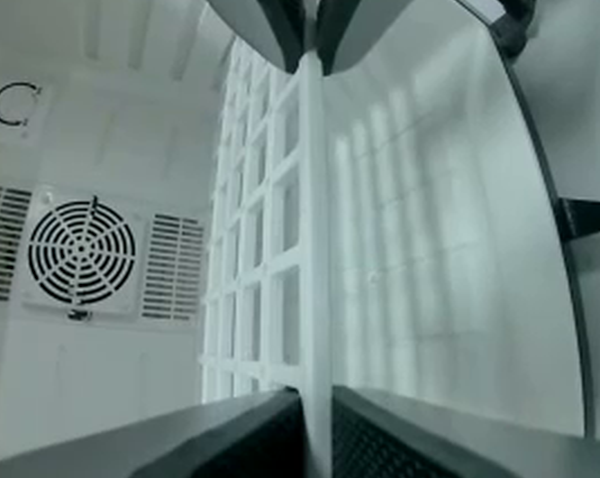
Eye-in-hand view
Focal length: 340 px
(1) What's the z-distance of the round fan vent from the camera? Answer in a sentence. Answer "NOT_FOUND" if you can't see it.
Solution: It's 235 millimeters away.
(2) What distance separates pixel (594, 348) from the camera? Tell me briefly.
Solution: About 188 millimeters.
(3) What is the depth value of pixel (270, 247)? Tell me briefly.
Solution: 133 millimeters, roughly.
